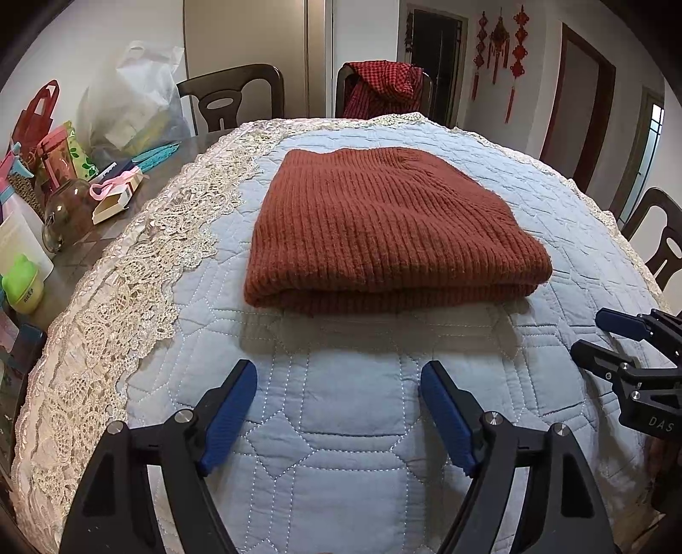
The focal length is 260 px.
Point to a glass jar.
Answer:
[68, 212]

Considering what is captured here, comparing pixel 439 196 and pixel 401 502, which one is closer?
pixel 401 502

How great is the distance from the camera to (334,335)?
13.3 cm

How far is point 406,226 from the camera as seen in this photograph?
127mm

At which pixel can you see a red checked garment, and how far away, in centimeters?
(383, 85), 74.4 centimeters

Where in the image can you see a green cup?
[21, 285]

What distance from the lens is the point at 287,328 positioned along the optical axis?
13.5 centimetres

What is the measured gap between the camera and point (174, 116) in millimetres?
480

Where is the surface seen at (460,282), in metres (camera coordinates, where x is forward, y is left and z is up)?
(0.121, -0.061, 0.005)

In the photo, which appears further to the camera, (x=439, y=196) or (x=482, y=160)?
(x=482, y=160)

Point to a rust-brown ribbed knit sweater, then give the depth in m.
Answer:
[383, 225], 0.127 m

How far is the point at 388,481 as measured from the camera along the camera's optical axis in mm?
85

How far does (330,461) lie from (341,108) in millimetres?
1156

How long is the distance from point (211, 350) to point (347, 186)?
128 millimetres

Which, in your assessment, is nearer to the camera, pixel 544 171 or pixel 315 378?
pixel 315 378

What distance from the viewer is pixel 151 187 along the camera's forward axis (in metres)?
0.30

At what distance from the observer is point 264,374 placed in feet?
0.38

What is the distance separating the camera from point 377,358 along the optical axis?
0.410 ft

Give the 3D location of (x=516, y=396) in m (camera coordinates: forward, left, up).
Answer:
(0.107, -0.095, -0.054)

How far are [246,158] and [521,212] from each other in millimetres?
359

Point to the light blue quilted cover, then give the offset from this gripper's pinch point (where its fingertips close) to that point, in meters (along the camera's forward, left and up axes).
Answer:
(341, 404), offset (-0.022, -0.002, -0.014)

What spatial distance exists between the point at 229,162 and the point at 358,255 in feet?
1.00
